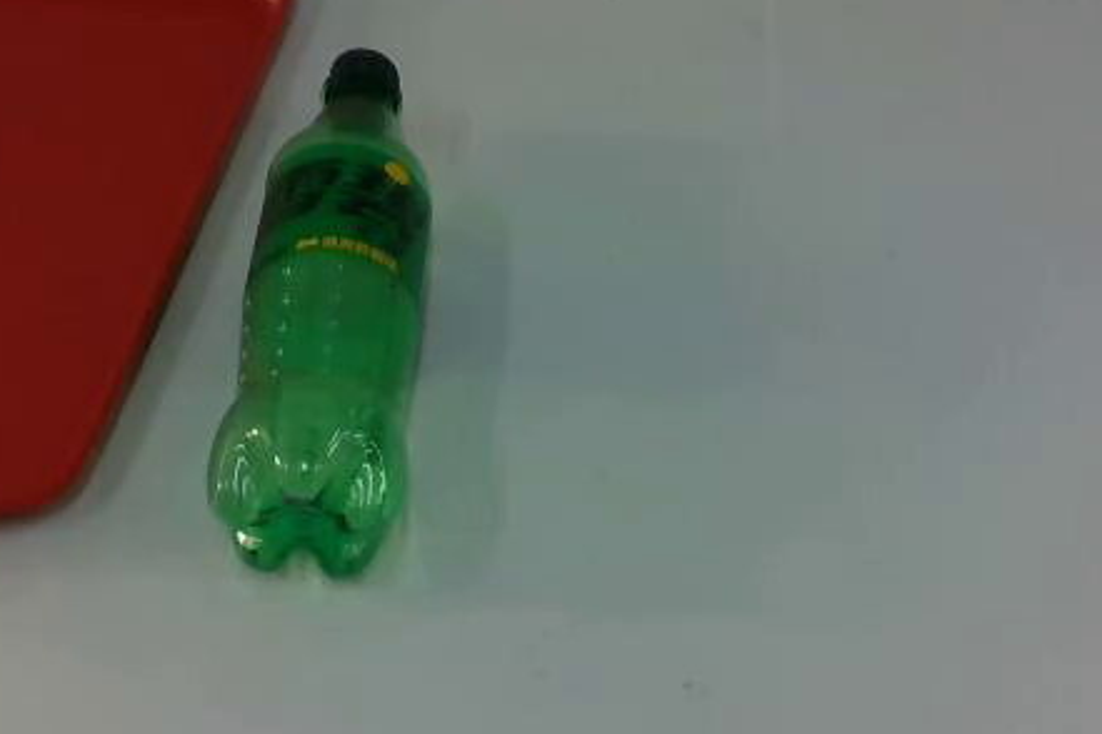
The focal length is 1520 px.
Query: Let's figure out how wide the bottle is.
Result: 59 mm
Query: I'd like the distance from the camera to the bottle.
Result: 462 mm
